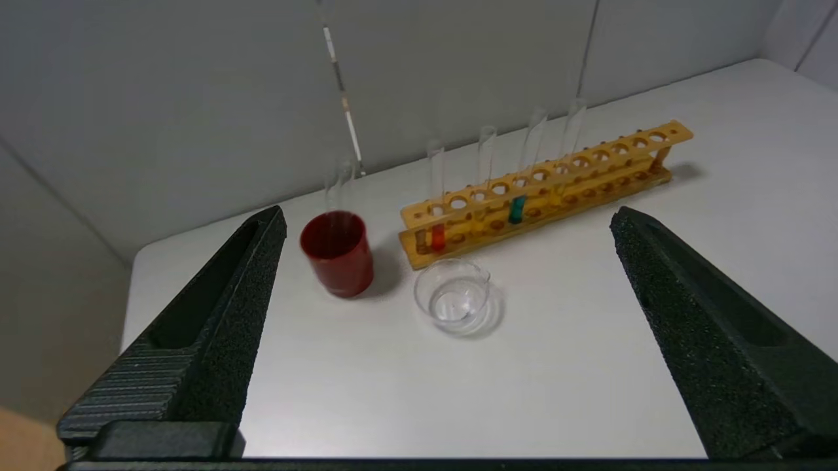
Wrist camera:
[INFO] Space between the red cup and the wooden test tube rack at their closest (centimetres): 4.6
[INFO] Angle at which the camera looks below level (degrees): 50
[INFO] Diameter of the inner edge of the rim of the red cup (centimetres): 6.8
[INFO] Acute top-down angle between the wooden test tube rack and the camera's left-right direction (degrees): 20
